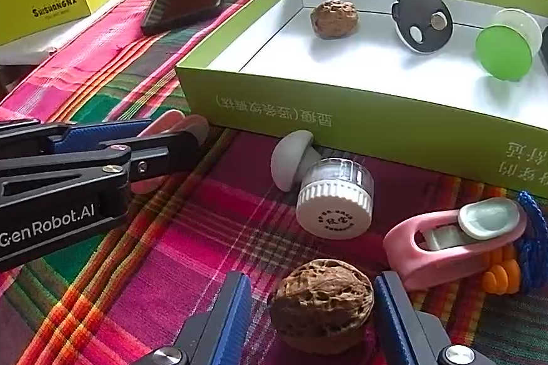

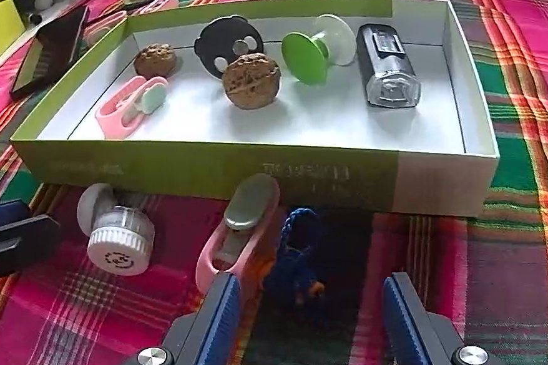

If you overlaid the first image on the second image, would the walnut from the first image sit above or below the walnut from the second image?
below
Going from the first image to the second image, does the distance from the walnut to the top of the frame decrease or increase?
decrease
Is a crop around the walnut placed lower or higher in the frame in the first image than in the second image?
lower
